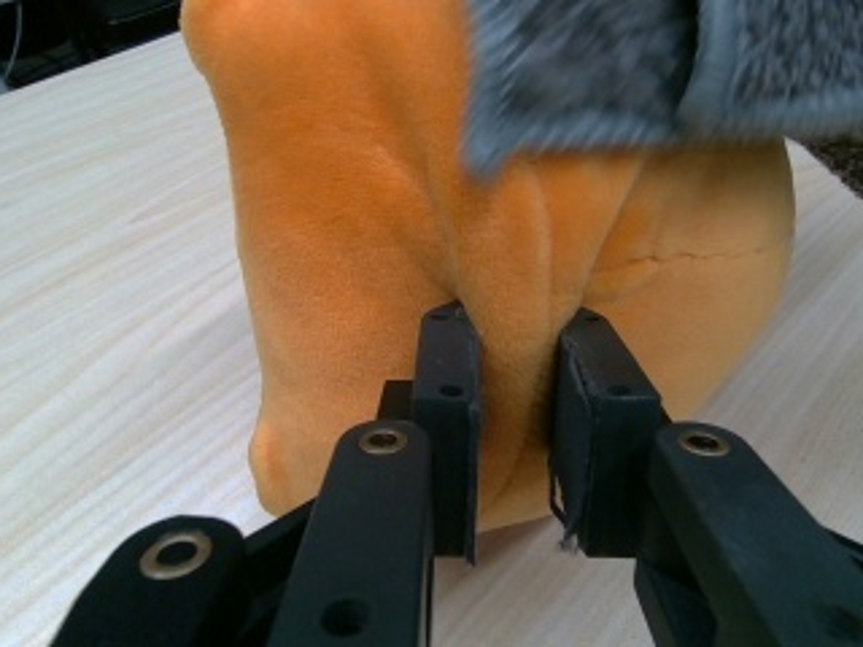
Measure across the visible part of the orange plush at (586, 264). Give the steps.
Actual size ≈ 11.3 cm
Edges: (244, 264), (786, 264)
Apparent size = 786 - 244 = 542 px
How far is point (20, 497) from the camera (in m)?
0.166
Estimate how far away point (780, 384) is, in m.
0.181
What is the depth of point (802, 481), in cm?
16.0
